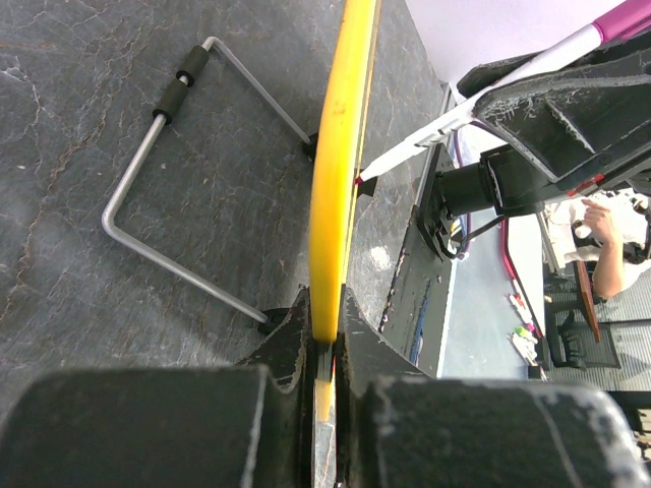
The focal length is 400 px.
**distance from the spot at column 493, row 92 to the spot at column 14, row 128? In inches, please. Answer in JSON.**
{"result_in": 8}

**distance from the spot at column 80, row 93 to the spot at column 73, row 215? In inches, please. Answer in JSON.**
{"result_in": 2}

**distance from the spot at column 479, row 283 to the spot at column 15, row 286? In inches, please. Answer in JSON.**
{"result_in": 24}

